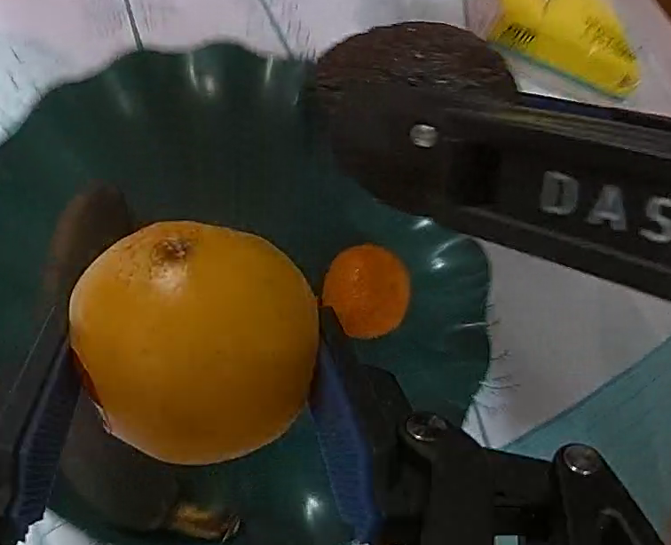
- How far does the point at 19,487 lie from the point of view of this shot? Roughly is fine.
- It's roughly 6 cm from the lens.
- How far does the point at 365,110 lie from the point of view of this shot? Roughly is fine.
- It's roughly 13 cm from the lens.
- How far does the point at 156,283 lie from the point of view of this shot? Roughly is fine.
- It's roughly 9 cm from the lens.
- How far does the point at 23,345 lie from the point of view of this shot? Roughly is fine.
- It's roughly 19 cm from the lens.
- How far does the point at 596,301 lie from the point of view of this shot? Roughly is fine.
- It's roughly 32 cm from the lens.
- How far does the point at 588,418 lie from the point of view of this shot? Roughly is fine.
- It's roughly 29 cm from the lens.
